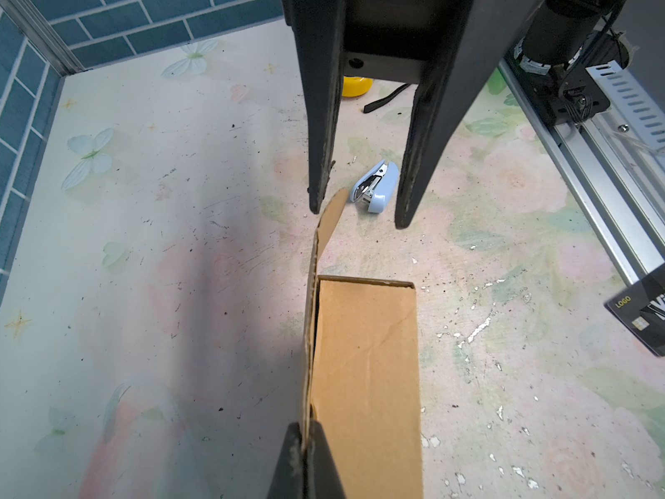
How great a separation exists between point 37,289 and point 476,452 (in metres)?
0.53

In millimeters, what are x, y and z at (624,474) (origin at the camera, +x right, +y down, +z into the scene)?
(232, 168, 237)

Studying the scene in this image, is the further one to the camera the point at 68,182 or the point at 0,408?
the point at 68,182

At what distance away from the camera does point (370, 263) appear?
319 mm

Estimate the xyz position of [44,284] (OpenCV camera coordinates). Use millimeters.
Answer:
(-379, 42, 325)

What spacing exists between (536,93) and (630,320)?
26.9 centimetres

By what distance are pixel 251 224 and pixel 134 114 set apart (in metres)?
0.30

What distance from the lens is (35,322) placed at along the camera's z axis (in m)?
0.30

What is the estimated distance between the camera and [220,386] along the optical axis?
26.9cm

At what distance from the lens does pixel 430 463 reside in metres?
0.24

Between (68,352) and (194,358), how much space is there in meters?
0.16

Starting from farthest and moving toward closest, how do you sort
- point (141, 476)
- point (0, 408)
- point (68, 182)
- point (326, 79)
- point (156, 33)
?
point (156, 33) → point (68, 182) → point (0, 408) → point (141, 476) → point (326, 79)

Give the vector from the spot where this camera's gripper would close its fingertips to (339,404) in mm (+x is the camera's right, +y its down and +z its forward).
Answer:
(13, -1, 17)

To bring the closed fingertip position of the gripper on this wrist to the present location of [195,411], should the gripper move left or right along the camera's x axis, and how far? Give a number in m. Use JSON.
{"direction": "left", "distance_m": 0.128}

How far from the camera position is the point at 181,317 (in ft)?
0.98

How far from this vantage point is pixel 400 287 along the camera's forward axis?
130 mm

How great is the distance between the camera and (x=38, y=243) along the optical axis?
35.1 cm

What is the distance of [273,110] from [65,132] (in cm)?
35.7

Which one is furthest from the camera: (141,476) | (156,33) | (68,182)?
(156,33)

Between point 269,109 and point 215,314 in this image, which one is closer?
point 215,314

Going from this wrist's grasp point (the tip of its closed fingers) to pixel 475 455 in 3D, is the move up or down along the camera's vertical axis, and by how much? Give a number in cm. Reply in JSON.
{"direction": "down", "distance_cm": 10.7}

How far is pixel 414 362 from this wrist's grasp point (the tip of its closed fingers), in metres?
0.05

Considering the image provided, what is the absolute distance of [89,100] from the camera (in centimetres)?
46.8

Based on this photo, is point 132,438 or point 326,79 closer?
point 326,79

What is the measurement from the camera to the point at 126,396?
266mm

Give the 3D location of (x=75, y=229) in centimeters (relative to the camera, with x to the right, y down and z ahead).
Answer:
(-36.1, -2.7, 35.8)

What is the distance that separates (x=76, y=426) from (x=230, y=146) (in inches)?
14.41
